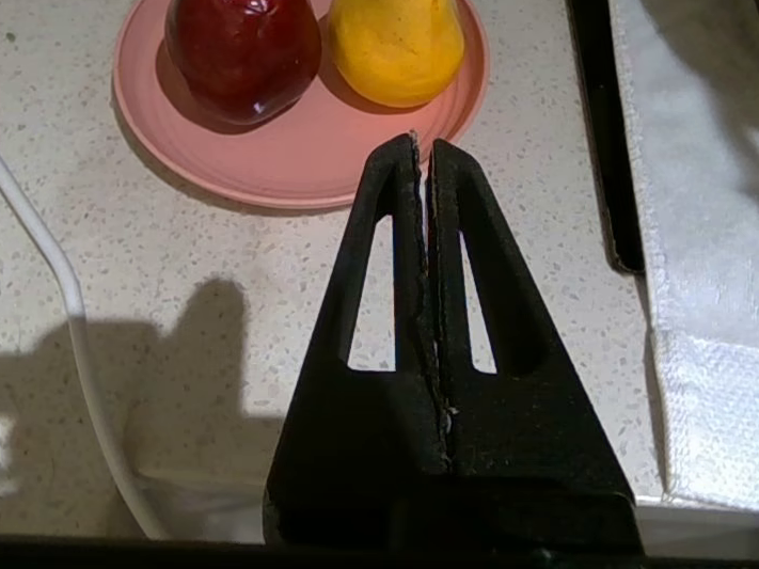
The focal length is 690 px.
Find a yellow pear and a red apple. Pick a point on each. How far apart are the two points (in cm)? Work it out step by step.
Yellow pear: at (394, 15), depth ≈ 31.1 cm
Red apple: at (242, 33), depth ≈ 28.8 cm
Offset in the image plane ≈ 6.6 cm
Depth offset = 31.1 - 28.8 = 2.3 cm
Distance = √(offset in the image plane² + depth offset²) = √(6.6² + 2.3²) = 7.0 cm
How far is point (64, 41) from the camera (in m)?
0.373
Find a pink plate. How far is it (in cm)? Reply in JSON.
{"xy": [285, 164], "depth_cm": 33.2}
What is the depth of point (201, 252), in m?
0.310
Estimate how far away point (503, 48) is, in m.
0.379
